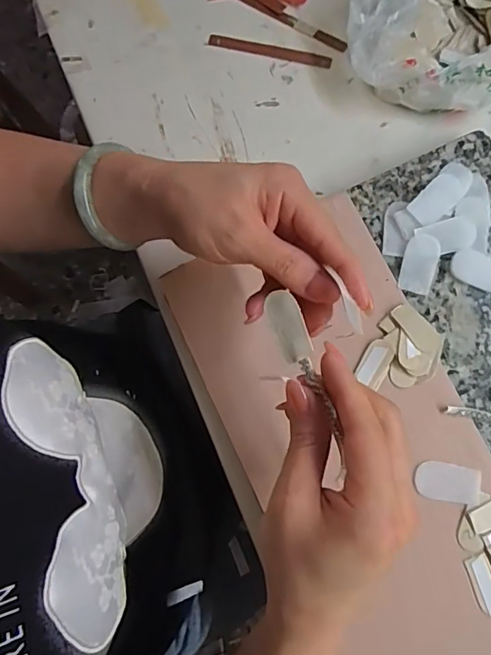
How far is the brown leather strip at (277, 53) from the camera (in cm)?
43.6
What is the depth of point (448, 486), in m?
0.338
